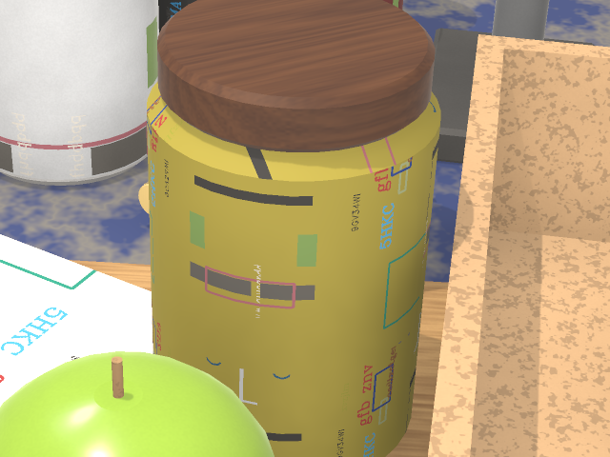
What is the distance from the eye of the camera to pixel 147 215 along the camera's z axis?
1.722 feet

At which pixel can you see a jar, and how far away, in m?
(295,211), 0.349 m

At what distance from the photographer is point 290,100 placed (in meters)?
0.338

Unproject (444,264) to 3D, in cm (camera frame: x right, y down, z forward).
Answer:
(4.9, 1.3, 50.5)

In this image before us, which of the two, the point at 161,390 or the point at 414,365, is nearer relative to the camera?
the point at 161,390

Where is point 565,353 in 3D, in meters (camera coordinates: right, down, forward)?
(0.083, 0.040, 0.460)

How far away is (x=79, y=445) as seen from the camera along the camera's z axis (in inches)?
12.44

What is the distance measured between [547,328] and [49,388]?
0.641ft

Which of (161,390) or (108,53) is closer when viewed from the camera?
(161,390)

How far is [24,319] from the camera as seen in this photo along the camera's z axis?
0.468 meters

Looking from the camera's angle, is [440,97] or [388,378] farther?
[440,97]

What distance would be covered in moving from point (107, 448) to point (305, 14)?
5.08 inches

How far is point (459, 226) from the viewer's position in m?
0.387

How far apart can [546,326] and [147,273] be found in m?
0.136

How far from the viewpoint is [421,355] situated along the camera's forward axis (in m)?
0.460

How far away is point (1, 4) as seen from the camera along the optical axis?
0.498 m

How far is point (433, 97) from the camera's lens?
0.380m

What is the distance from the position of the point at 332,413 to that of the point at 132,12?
19.3cm
